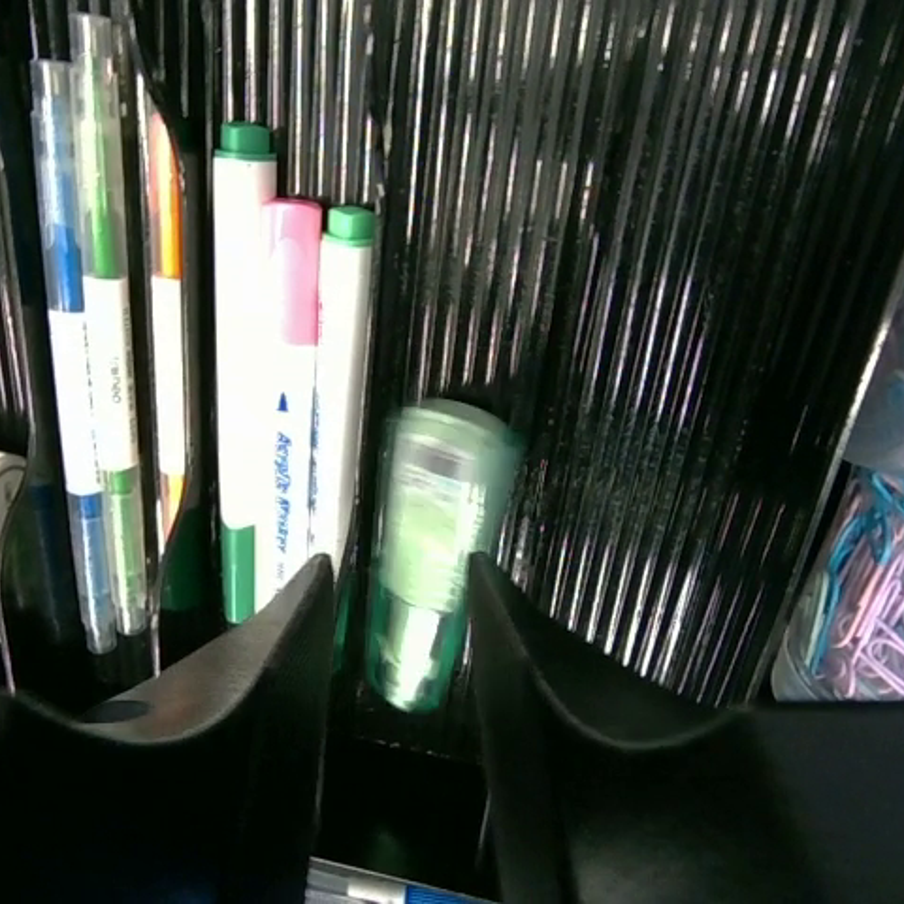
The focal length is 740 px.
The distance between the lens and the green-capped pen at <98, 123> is 6 in.
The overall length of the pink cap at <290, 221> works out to 1 in.
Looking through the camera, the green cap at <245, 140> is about 6 in away.
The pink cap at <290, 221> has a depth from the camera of 6 in.
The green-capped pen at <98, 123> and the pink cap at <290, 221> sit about 2 in from each other.
